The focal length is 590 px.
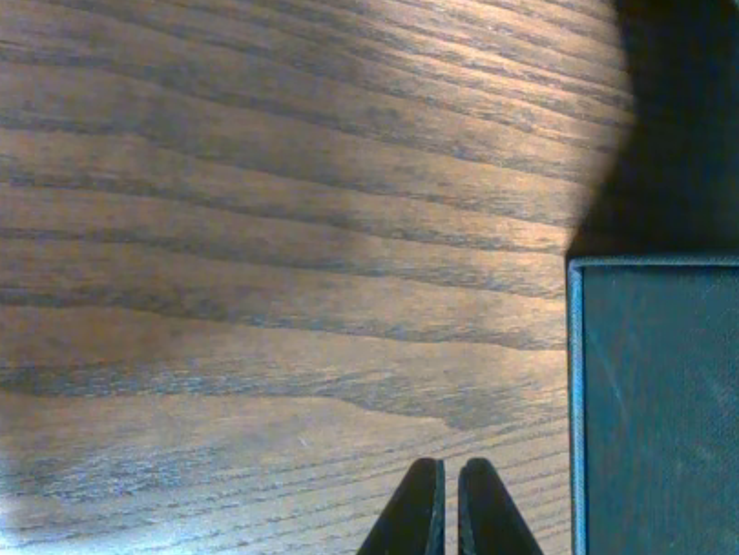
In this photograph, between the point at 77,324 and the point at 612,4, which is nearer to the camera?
the point at 77,324

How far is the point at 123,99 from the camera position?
12.0 cm

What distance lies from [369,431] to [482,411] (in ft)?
0.11

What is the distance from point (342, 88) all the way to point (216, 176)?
3.5cm

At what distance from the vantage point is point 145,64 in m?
0.12

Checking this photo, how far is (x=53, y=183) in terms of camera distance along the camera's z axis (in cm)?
11.6

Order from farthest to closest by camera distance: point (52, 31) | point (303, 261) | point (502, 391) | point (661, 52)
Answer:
point (661, 52) > point (502, 391) > point (303, 261) > point (52, 31)

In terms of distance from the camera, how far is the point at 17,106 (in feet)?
0.37

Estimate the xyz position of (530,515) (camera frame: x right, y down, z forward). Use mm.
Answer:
(46, 68, 165)

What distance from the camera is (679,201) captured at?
186 mm

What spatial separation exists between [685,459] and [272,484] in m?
0.10

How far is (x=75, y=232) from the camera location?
11.8 centimetres

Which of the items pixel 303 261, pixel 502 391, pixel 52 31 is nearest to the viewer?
pixel 52 31

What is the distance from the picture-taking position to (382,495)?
0.15 m

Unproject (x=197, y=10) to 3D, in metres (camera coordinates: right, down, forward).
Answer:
(-0.034, -0.054, 0.125)

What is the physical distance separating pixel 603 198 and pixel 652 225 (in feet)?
0.08

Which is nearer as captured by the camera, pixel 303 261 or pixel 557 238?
pixel 303 261

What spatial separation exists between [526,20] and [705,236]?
98mm

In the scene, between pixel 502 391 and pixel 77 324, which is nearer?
pixel 77 324

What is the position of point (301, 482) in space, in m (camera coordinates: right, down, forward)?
(-0.015, 0.047, 0.137)

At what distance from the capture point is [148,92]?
0.400 feet

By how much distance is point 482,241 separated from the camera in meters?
0.15

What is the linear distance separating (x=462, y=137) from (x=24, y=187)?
0.312 ft
